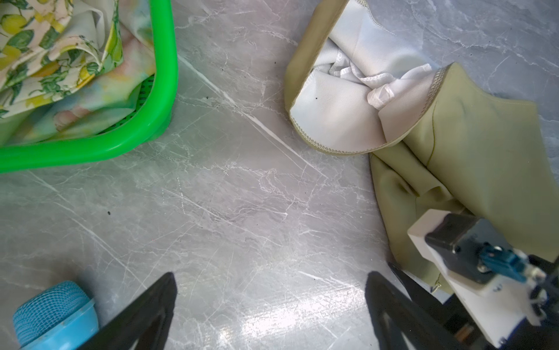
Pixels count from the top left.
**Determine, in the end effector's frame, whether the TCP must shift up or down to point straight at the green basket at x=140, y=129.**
up

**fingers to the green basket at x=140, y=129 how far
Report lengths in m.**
0.131 m

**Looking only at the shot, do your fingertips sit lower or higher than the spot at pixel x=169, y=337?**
higher

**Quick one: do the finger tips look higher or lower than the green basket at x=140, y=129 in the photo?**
lower

